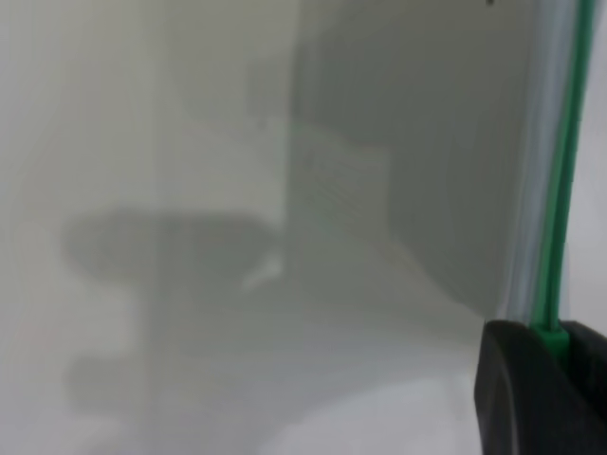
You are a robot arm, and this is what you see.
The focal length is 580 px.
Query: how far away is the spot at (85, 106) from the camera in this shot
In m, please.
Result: Roughly 0.277 m.
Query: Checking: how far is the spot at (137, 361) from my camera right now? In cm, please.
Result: Roughly 28.1 cm.
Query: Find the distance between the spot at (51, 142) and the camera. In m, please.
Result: Roughly 0.274 m.
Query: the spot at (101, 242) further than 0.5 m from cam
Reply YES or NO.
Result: NO.
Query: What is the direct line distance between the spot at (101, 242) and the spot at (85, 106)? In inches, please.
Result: Roughly 2.5 in.
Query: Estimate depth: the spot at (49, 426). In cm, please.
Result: Roughly 27.3 cm.
